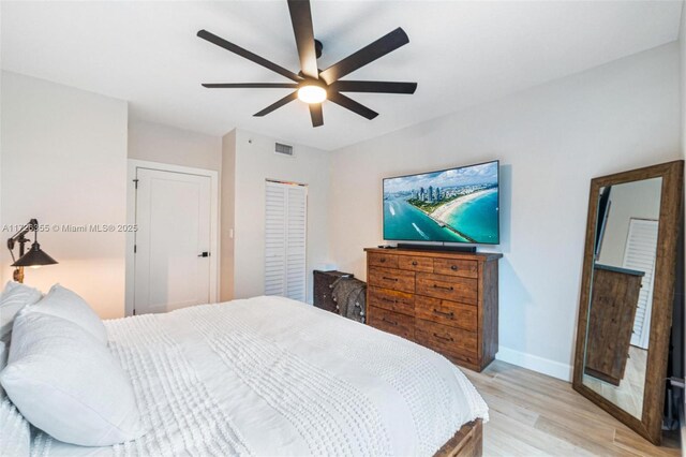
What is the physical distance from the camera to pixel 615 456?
5.43 feet

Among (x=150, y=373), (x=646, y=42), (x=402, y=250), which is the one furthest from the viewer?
(x=402, y=250)

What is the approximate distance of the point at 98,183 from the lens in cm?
284

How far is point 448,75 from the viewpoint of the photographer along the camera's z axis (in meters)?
2.48

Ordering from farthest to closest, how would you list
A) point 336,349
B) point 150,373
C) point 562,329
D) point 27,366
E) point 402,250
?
point 402,250
point 562,329
point 336,349
point 150,373
point 27,366

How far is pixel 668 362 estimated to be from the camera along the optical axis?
182cm

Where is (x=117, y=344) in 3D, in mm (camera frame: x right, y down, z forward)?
(-1161, 598, 1511)

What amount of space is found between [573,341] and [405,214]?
193 centimetres

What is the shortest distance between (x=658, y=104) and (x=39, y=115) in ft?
16.2

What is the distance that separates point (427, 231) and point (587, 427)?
198 cm

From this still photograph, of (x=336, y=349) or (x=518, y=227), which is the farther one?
(x=518, y=227)

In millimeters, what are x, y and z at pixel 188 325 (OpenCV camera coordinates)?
(-976, 611, 1851)

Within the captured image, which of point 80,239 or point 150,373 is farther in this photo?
point 80,239

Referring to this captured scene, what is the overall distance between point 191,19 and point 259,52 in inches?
18.7

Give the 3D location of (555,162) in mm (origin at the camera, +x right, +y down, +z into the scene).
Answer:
(1851, -574, 2555)

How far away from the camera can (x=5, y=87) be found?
8.02 feet

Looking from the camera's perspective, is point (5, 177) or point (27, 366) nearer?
point (27, 366)

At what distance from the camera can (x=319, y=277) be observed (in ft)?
14.4

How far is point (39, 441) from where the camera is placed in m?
0.82

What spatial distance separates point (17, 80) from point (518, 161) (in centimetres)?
447

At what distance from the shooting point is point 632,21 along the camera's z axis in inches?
73.9

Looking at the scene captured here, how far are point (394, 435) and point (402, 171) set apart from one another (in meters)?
3.15

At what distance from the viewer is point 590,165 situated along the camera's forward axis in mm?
2379
